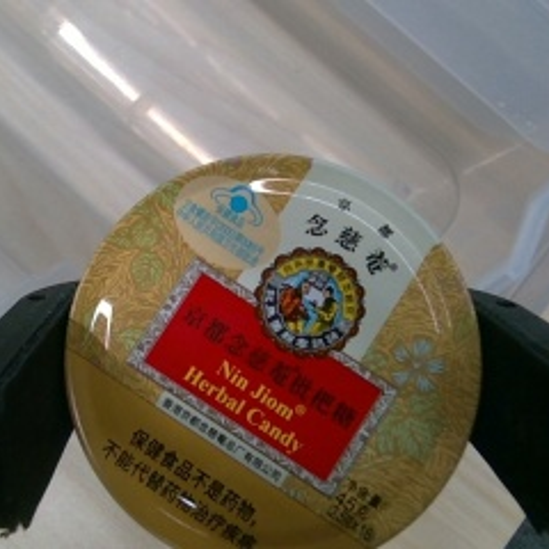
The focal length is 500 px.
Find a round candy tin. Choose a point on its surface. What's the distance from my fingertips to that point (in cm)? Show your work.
Where the fingertips would meet: pixel (250, 312), depth ≈ 11.2 cm
Round candy tin: pixel (275, 371), depth ≈ 7.9 cm
Forward = object depth − fingertip depth = 7.9 − 11.2 = -3.3 cm
Right of the fingertips ≈ 0.1 cm
Down from the fingertips ≈ 0.7 cm
Distance = √(forward² + right² + down²) = √((-3.3)² + 0.1² + 0.7²) = 3.4 cm
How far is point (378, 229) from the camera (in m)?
0.079
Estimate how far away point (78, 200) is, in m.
0.226
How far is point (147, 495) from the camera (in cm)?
8.0
